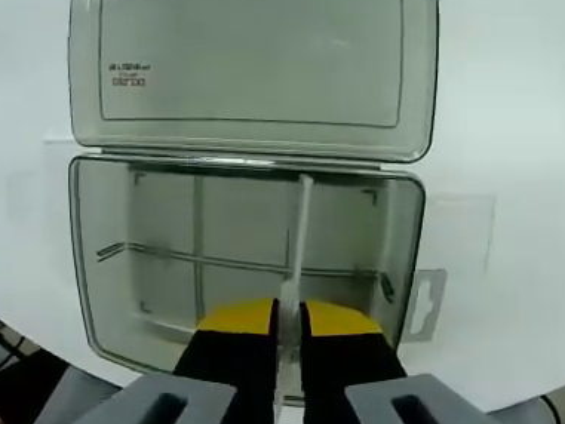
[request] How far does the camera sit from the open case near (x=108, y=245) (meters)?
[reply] About 0.165 m
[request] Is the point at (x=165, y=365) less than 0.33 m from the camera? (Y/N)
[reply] Y
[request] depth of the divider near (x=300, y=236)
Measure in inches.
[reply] About 6.5 in
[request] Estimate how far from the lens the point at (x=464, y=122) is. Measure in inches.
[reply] About 5.8 in
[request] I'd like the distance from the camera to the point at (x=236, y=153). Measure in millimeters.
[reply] About 122 mm
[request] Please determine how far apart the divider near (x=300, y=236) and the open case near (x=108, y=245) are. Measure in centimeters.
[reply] About 11.2 cm
